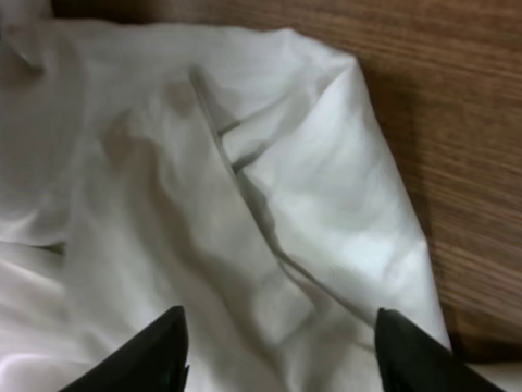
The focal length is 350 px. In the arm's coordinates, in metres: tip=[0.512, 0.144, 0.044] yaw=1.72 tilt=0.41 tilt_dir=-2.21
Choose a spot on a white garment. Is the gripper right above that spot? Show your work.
White garment: pixel (168, 146)
Going straight down, the gripper lands at: (320, 273)
Error right in the picture ≈ -0.059 m
Error up in the picture ≈ 0.047 m
Picture right, in the arm's axes = (cos(yaw), sin(yaw)) = (cos(1.72), sin(1.72)) = (-0.149, 0.989)
Picture up, in the arm's axes = (-sin(yaw), cos(yaw)) = (-0.989, -0.149)
Move = error right × picture right + error up × picture up = -0.059 × (-0.149, 0.989) + 0.047 × (-0.989, -0.149) = (-0.038, -0.065) m
New position = tip + move = (0.512, 0.144) + (-0.038, -0.065) = (0.474, 0.079) m
Length of the move = √((-0.038)² + (-0.065)²) = 0.075 m
Lined up (within 0.02 m)? 0.075 ≥ 0.02, so no
